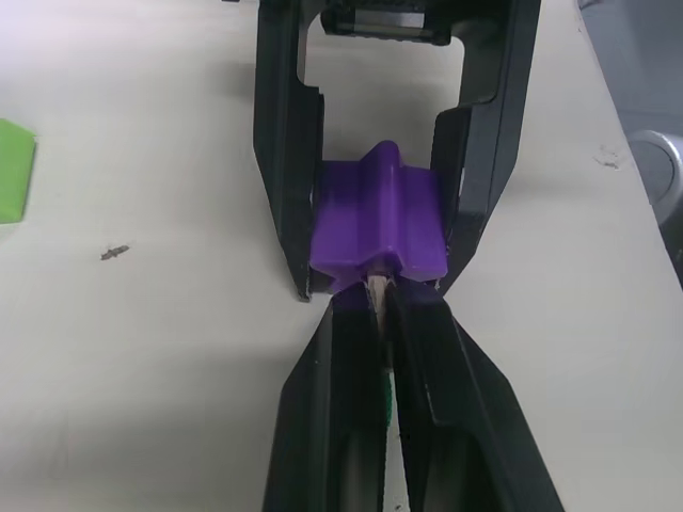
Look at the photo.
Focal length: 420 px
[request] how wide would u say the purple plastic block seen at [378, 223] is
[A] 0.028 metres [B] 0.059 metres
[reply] A
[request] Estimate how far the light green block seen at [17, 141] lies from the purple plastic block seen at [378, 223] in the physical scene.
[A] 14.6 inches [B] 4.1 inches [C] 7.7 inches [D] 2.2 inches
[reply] B
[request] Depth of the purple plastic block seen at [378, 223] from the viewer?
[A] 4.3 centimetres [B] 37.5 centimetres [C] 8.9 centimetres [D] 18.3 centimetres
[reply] C
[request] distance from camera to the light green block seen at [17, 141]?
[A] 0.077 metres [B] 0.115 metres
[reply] B
